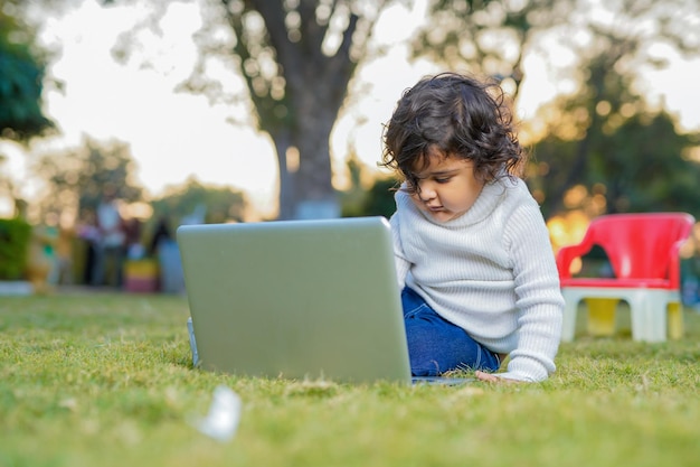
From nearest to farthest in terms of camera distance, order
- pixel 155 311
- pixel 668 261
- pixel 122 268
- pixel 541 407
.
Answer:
pixel 541 407 < pixel 668 261 < pixel 155 311 < pixel 122 268

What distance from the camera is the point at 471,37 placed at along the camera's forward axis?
1566cm

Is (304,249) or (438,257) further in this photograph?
(438,257)

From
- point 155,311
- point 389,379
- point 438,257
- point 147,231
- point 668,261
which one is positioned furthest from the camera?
point 147,231

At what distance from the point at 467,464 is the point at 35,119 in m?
11.9

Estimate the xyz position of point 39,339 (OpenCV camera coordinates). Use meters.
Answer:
(-1.40, 0.48, 3.64)

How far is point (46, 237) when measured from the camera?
426 inches

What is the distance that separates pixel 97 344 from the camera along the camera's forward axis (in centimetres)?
333

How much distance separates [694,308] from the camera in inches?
502

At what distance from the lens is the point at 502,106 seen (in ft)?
9.59

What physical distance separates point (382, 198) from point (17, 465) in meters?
14.2

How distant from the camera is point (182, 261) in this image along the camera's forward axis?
8.16 ft

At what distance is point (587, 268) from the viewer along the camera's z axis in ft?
57.2

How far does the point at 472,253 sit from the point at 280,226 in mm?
893

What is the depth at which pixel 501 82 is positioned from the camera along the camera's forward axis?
3.25 meters

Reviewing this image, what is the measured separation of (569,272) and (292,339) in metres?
4.12

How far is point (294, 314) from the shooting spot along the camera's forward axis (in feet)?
7.42

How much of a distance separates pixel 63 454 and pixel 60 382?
84 centimetres

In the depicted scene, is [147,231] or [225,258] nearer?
[225,258]

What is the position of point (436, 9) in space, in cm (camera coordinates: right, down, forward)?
(136, -350, 1263)

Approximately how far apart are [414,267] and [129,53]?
35.5 feet

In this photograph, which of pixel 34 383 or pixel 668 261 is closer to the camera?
pixel 34 383

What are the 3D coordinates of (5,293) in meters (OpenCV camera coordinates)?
(-4.37, 0.77, 10.23)
